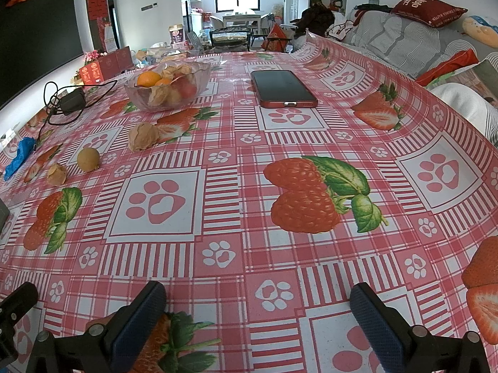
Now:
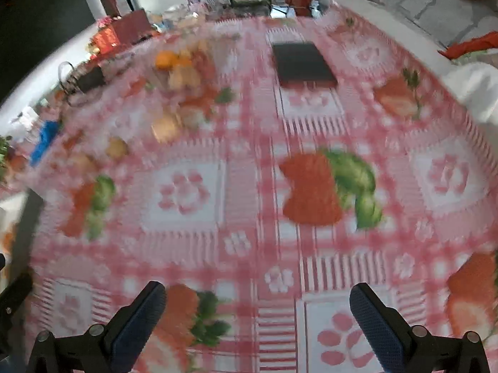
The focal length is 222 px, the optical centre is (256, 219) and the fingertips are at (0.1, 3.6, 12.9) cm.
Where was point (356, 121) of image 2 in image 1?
[340, 133]
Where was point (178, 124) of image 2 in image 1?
[155, 138]
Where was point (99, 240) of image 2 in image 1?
[58, 253]
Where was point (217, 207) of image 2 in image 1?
[194, 215]
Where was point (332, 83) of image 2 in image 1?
[312, 102]
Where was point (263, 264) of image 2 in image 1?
[252, 275]
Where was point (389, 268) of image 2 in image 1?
[401, 271]
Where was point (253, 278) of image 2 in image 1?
[241, 292]
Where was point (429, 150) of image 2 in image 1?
[416, 154]
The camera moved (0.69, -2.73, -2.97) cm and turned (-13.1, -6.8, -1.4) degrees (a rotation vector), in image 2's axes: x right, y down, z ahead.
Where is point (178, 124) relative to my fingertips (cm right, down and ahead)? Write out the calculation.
Match in image 1: (155, 138)
Lens distortion: significant, but it mostly cancels in the depth
Without the rotation = (155, 138) rotated by (13.1, 6.8, 1.4) degrees = (178, 77)
Parallax in y = 77 - 124 = -47 px
Pixels from centre = 77 - 219 = -142 px
Depth = (focal length * move down - pixels from centre * move ahead) / parallax = (222 * (-2.73) - (-142) * (-2.97)) / (-47) = (-606.06 - 421.74) / (-47) = -1027.8 / (-47) = 21.9 cm
Right of the camera ≈ -8.7 cm
Down from the camera ≈ -10.6 cm
From the fingertips = (right, down, depth) - fingertips = (-8.7, -10.6, 21.9) - (0.1, 3.6, 12.9) = (-8.8, -14.2, 9.0) cm
Is that point where the fingertips would close? no
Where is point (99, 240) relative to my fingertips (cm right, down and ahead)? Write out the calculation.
Match in image 1: (58, 253)
Lens distortion: too large to triangulate
Estimated depth ≈ 17.3 cm
Right of the camera ≈ -15.1 cm
Down from the camera ≈ 2.0 cm
From the fingertips = (right, down, depth) - fingertips = (-15.1, 2.0, 17.3) - (0.1, 3.6, 12.9) = (-15.2, -1.6, 4.4) cm
Is that point where the fingertips would close? no
